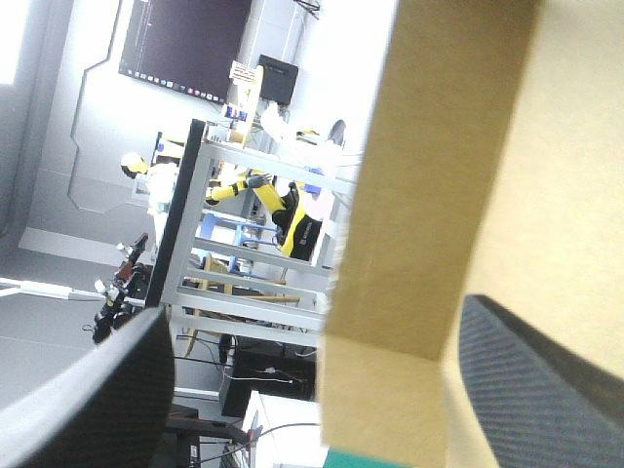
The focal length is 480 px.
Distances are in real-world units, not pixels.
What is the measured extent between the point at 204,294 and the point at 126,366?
1835mm

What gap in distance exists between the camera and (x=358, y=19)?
12.075ft

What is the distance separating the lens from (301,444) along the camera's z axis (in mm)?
1565

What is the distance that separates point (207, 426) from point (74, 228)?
4.336m

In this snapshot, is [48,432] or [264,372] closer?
[48,432]

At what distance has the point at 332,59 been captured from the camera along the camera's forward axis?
4038 mm

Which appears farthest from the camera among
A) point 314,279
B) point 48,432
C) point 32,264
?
point 32,264

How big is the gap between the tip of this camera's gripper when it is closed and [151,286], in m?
1.660

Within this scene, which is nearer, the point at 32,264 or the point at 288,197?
the point at 288,197

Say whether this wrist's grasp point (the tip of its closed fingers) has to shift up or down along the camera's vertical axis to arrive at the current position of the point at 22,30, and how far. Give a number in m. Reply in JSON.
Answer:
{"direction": "up", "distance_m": 1.697}

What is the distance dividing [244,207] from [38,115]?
231.4 centimetres

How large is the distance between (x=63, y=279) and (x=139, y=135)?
5.511 feet

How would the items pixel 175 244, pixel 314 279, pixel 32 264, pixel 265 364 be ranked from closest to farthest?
pixel 175 244 < pixel 265 364 < pixel 314 279 < pixel 32 264

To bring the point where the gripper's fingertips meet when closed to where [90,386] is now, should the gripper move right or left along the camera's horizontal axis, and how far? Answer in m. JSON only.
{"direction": "left", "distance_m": 0.038}

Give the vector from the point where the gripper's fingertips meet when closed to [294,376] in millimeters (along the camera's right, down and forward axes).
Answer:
(-63, 759, 2164)

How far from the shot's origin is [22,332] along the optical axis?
3544 mm

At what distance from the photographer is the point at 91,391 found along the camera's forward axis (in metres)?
0.081

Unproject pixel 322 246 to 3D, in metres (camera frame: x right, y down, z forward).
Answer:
(0.088, 0.224, 2.936)

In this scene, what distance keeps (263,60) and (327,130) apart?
1.656 metres

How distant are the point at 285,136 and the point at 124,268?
0.923 m

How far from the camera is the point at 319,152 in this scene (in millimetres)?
2342

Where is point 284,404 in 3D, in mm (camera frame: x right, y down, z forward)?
(-88, 723, 1799)

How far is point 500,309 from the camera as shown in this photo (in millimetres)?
106

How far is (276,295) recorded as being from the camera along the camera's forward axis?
10.827 feet

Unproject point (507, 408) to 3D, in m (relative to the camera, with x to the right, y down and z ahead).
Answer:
(0.039, 0.039, 0.095)

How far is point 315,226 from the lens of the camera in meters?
3.189

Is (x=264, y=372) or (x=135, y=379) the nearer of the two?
(x=135, y=379)
